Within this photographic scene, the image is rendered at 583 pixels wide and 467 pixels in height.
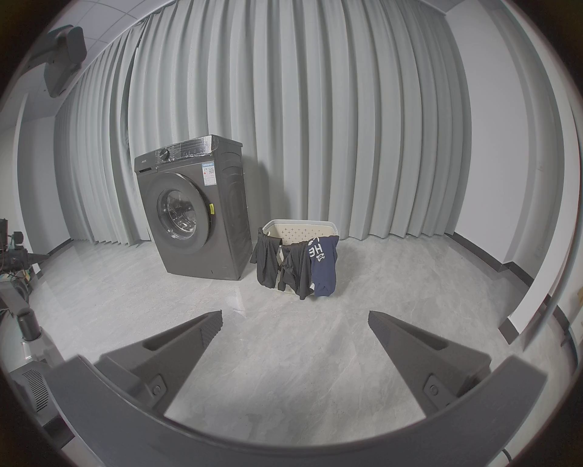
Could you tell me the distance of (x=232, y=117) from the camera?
103.0 cm

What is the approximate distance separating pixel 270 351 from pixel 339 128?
1447 mm

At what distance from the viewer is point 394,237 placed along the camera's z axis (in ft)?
4.716

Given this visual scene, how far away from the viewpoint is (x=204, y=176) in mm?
679

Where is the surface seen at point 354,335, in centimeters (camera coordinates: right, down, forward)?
(27.5, 44.7, 59.5)

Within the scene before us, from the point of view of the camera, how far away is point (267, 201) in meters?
1.274

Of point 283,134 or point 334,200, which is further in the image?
point 334,200

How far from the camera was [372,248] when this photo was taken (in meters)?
1.277

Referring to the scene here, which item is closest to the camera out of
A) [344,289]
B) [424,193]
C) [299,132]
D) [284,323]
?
[284,323]

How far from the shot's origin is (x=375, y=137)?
1.014 meters

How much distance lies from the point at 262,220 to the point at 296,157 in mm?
609

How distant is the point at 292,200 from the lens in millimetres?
1293

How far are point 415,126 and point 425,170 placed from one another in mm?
400

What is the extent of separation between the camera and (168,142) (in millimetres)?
1082

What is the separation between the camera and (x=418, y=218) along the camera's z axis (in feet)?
4.292

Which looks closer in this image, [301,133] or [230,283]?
[230,283]

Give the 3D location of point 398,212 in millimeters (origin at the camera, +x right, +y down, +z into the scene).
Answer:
(1007, -194, 1331)

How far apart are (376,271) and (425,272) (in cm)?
38.4

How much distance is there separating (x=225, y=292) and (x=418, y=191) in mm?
1782

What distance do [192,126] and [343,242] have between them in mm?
1620

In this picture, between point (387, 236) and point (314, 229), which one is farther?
point (387, 236)

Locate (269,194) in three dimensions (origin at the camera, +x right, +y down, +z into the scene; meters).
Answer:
(-0.178, -0.308, 1.230)

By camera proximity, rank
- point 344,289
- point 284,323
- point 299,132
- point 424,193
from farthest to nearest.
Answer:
point 424,193, point 299,132, point 344,289, point 284,323
